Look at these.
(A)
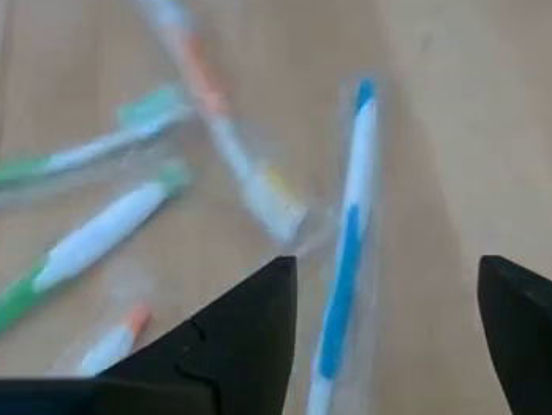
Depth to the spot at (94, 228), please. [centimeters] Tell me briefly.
Maybe 21.9 cm.
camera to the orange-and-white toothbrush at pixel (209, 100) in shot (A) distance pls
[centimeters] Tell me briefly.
It's 23.5 cm away.
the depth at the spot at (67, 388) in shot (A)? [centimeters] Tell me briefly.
That's 3.8 cm.
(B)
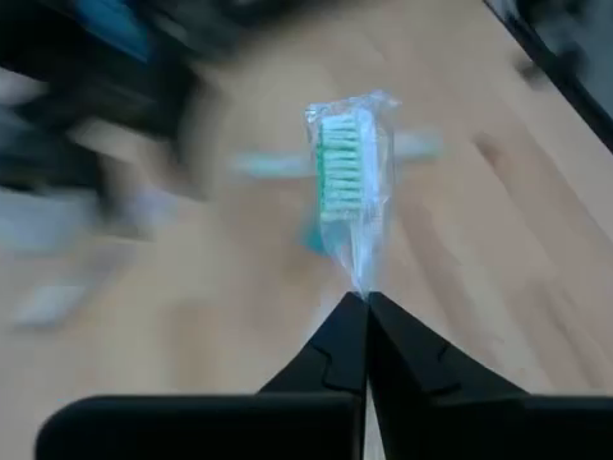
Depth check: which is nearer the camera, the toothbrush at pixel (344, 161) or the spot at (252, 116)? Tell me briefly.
The toothbrush at pixel (344, 161), by the look of it.
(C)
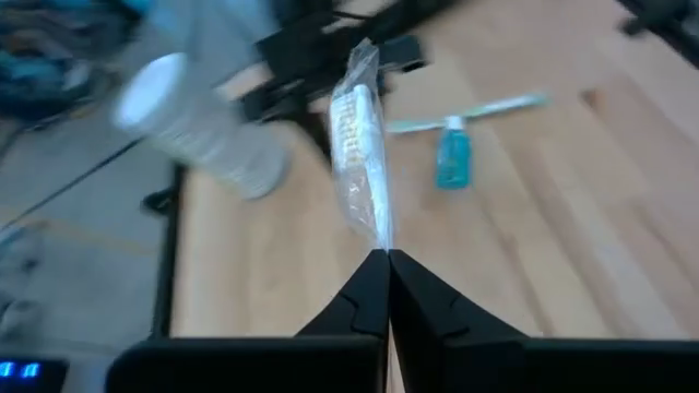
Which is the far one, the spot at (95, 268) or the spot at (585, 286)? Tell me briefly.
The spot at (95, 268) lies farther out.
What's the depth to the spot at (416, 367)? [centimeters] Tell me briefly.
7.5 cm, roughly.
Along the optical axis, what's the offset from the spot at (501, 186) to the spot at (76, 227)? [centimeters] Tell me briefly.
It's 231.8 cm farther away.
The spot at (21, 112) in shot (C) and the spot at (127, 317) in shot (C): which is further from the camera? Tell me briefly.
The spot at (21, 112) in shot (C) sits farther back.
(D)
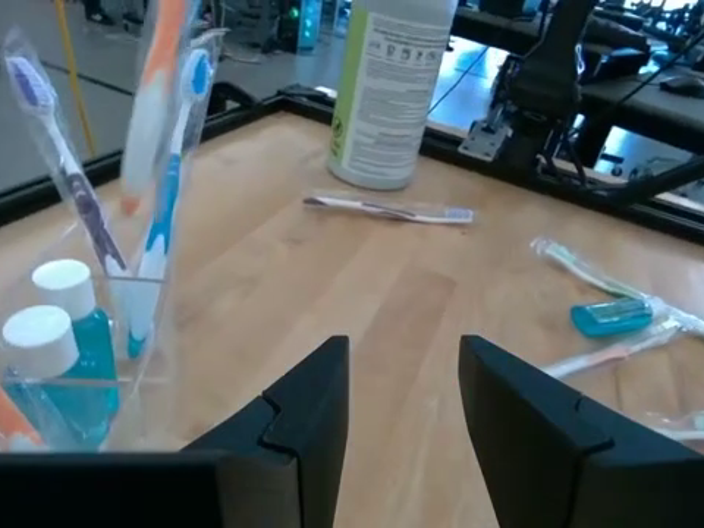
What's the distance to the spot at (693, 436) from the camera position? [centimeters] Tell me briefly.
Roughly 31.6 cm.
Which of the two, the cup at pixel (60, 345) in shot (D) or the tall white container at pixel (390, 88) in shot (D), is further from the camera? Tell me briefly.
The tall white container is the more distant one.
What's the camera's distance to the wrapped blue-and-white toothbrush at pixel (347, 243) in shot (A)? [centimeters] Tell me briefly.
19.4 cm or so.
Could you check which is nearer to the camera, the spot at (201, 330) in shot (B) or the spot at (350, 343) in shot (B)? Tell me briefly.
The spot at (350, 343) in shot (B).
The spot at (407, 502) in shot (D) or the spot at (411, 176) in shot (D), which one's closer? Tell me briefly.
That's the spot at (407, 502) in shot (D).
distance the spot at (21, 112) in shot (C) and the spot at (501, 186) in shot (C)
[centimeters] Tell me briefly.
Just about 502.9 cm.
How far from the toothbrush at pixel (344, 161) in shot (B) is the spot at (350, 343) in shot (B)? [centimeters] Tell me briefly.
About 6.9 cm, straight-line.
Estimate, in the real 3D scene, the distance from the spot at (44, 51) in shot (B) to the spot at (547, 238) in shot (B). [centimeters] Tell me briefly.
Around 34.8 cm.
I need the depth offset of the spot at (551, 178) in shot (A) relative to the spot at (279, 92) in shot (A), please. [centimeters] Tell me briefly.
-4.3 cm.
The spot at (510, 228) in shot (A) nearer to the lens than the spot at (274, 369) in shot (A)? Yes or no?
No.
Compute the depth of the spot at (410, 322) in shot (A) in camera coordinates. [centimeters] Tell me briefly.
17.8 cm.
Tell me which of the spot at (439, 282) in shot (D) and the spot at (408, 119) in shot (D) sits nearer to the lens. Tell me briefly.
That's the spot at (439, 282) in shot (D).
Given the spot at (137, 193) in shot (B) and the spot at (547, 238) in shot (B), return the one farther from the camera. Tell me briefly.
The spot at (137, 193) in shot (B) is more distant.
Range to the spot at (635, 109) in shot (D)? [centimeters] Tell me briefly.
Roughly 99.9 cm.
